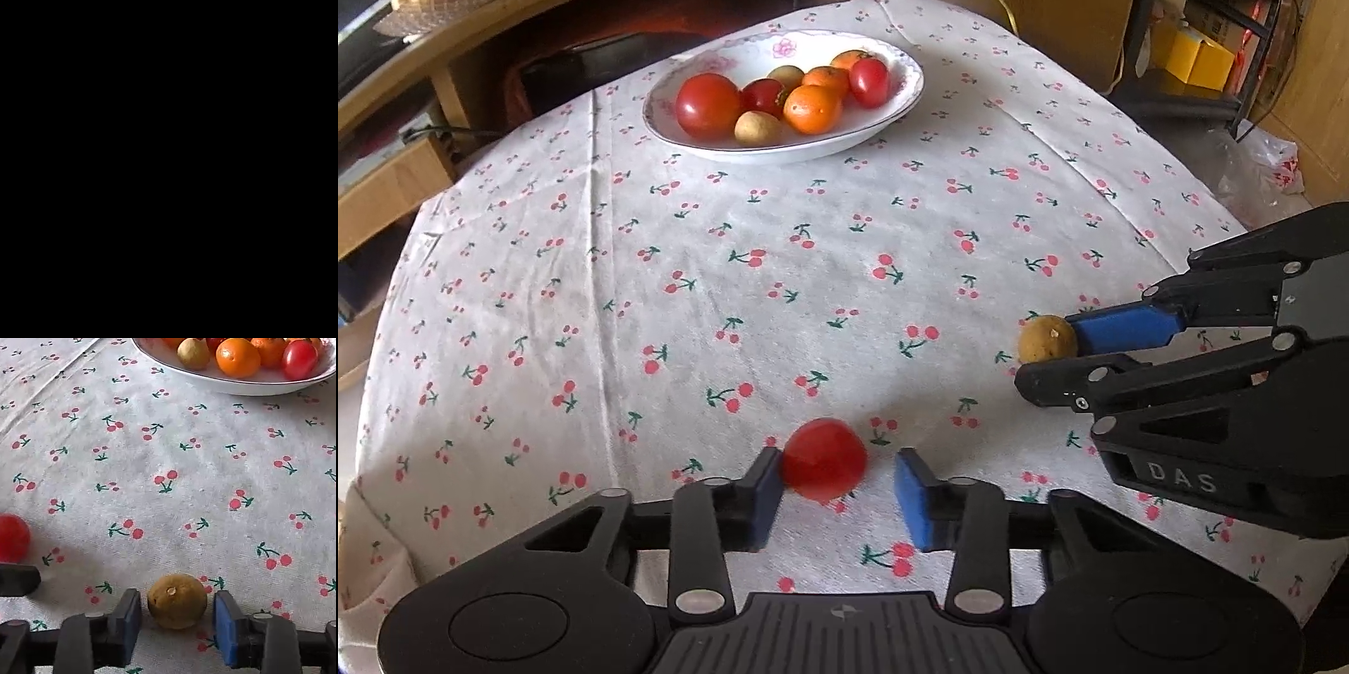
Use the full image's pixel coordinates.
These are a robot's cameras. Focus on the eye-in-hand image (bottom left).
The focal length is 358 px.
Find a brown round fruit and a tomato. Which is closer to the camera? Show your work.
Brown round fruit: at (177, 601), depth ≈ 13.9 cm
Tomato: at (4, 537), depth ≈ 17.1 cm
Comparison: 13.9 < 17.1
Closer to the camera: brown round fruit
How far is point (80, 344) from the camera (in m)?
0.321
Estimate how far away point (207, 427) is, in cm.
24.5
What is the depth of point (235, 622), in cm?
10.6
